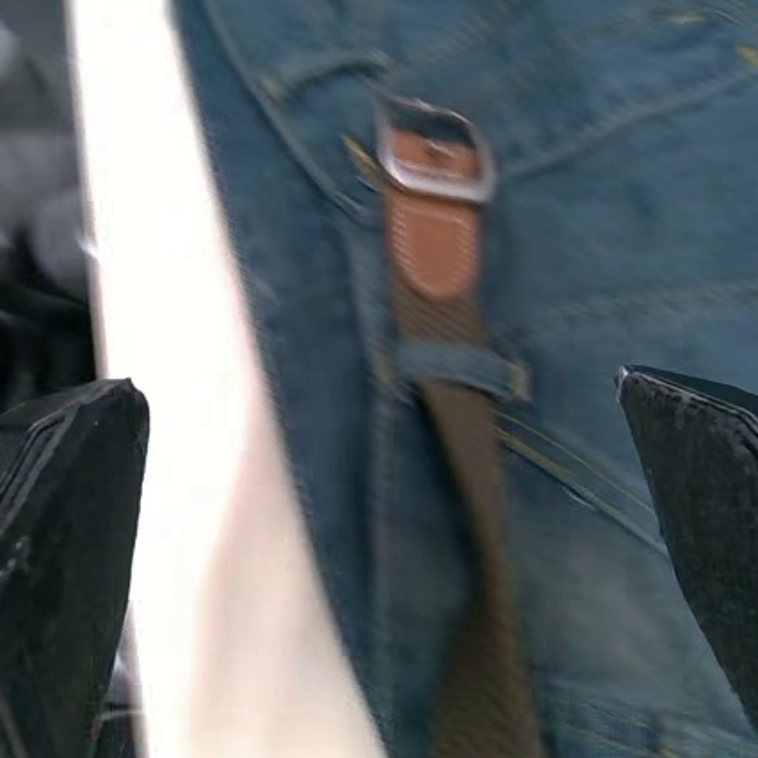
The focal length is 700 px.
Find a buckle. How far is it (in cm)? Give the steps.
Pixel: (470, 191)
Endpoints: (377, 139), (493, 159)
Apparent span = √((493 - 377)² + (159 - 139)²) = 118 px
Real span ≈ 3.1 cm
Depth = focal length × real span / apparent span = 700 × 3.1 / 118 = 18.4 cm
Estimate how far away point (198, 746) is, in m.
0.175
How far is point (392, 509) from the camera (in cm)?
14.9
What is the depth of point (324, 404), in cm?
17.0
